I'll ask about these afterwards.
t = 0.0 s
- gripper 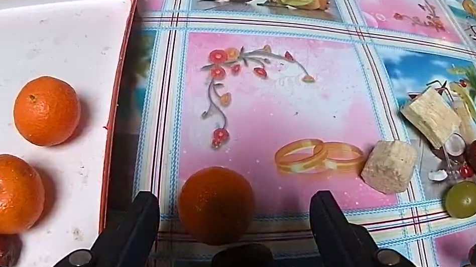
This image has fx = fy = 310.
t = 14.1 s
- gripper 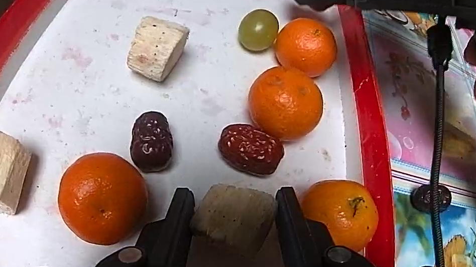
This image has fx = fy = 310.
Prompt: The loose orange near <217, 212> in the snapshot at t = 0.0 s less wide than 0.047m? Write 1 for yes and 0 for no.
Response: 1

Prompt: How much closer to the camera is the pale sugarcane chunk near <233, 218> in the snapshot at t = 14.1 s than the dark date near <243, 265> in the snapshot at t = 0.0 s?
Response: 0.021m

